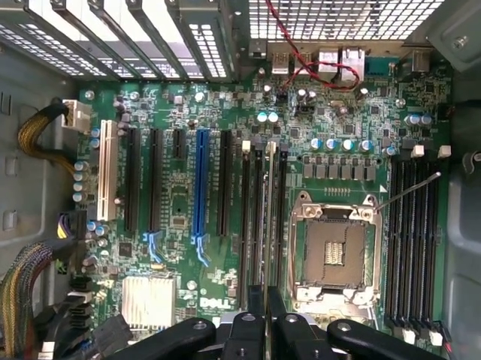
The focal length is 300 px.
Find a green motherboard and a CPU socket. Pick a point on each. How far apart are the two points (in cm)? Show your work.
Green motherboard: pixel (342, 127), depth ≈ 25.2 cm
CPU socket: pixel (334, 250), depth ≈ 25.1 cm
Gap in the image plane ≈ 10.5 cm
Depth gap = 25.2 - 25.1 = 0.1 cm
Straight-line distance = √(gap in the image plane² + depth gap²) = √(10.5² + 0.1²) = 10.5 cm
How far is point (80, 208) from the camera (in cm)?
26.5
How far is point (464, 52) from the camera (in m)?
0.18
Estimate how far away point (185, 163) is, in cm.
26.1
